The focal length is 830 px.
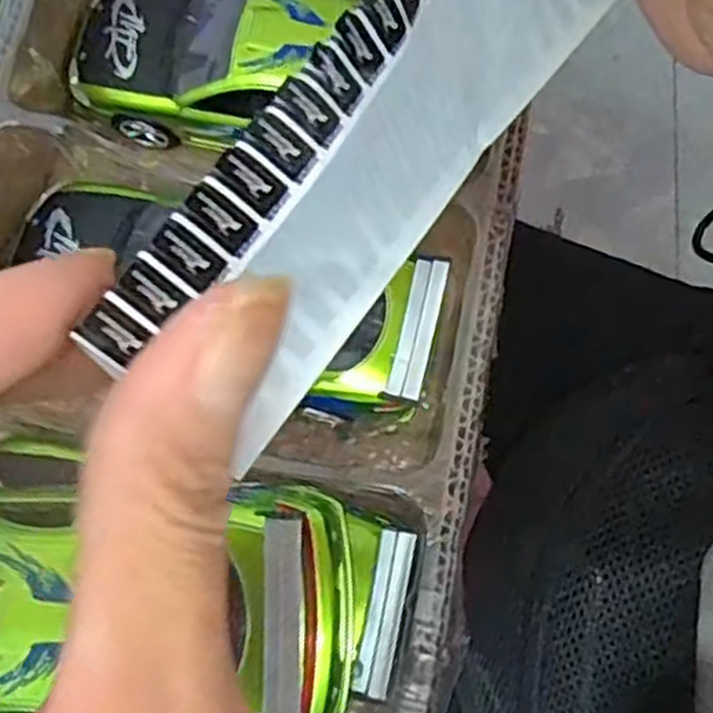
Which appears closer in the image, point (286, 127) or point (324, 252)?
point (286, 127)

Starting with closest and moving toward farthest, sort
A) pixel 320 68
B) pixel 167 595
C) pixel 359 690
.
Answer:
1. pixel 167 595
2. pixel 320 68
3. pixel 359 690

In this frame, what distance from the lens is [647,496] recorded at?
40.8 cm

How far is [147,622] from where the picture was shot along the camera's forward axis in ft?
0.322

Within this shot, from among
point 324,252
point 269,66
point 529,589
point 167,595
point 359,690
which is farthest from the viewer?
point 529,589

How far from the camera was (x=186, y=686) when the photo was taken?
0.098m

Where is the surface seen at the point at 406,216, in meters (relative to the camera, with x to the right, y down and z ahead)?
(0.010, -0.027, 0.156)

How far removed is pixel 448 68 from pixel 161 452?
91mm

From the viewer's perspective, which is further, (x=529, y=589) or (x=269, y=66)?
(x=529, y=589)

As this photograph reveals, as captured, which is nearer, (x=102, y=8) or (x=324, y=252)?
(x=324, y=252)

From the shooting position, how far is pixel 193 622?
0.100 m

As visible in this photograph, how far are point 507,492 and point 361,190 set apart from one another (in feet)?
1.048

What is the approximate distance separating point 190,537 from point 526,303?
416mm

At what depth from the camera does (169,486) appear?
101 mm

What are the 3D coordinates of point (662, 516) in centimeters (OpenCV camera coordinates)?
(14.8, 7.7, 39.8)

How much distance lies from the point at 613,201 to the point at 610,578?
74.8 cm

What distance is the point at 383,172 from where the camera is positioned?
0.487 ft

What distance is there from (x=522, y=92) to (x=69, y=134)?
0.137 metres

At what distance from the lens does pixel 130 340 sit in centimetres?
11.2

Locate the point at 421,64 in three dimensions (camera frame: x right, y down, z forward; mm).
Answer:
(12, -52, 144)

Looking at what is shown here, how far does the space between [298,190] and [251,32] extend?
14.9 cm

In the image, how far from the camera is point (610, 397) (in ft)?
1.458

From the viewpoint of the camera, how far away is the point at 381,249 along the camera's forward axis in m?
0.154
